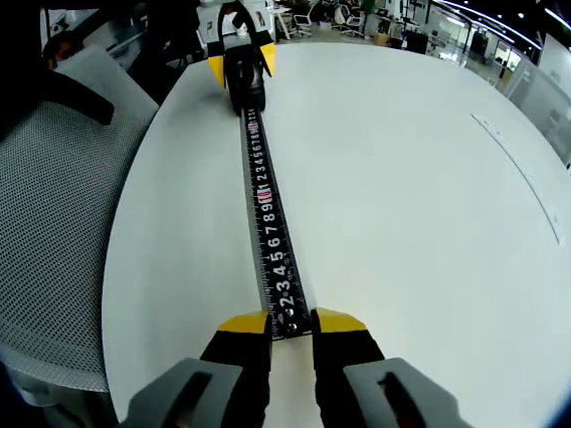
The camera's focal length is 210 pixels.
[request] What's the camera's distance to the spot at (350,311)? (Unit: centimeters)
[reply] About 12.5 cm.
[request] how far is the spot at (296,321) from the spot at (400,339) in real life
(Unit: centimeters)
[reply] Close to 7.5 cm.
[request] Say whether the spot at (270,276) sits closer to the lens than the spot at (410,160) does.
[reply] yes
